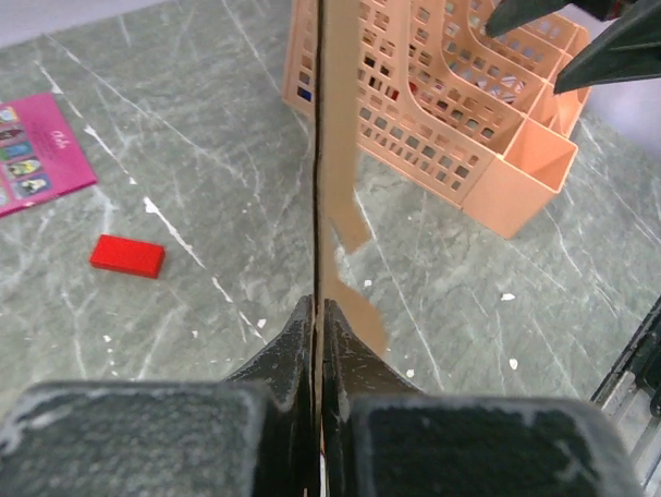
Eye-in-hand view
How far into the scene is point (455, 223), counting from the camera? ~19.0 in.
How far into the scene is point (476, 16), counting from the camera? ~21.7 in.
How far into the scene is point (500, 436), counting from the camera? ~1.3 in.
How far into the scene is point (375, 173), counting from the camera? ~19.6 in.
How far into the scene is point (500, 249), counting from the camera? ~18.8 in.
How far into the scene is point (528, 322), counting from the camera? ~17.2 in.
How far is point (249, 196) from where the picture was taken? ~17.7 in.
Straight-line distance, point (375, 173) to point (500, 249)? ~6.5 in.
